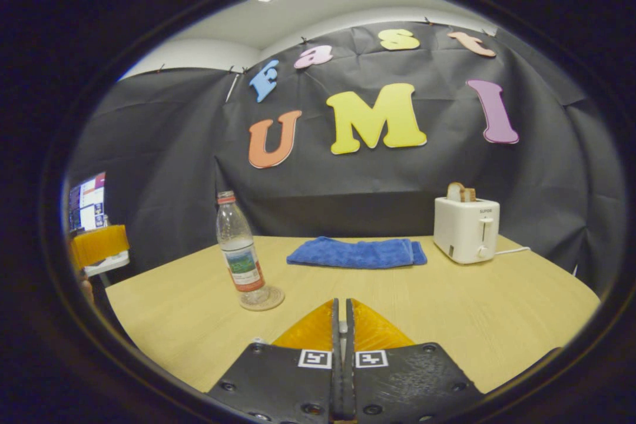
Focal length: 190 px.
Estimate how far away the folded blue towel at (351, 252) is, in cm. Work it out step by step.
Actual size ≈ 38.0 cm
Edge pixels: (293, 252), (425, 254)
Apparent size = sqrt((425 - 293)^2 + (254 - 252)^2) = 132 px
Depth = focal length * actual size / apparent size = 190 * 38.0 / 132 = 54.7 cm
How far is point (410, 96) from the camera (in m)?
0.499
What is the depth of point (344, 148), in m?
0.668
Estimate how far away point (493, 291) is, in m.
0.267
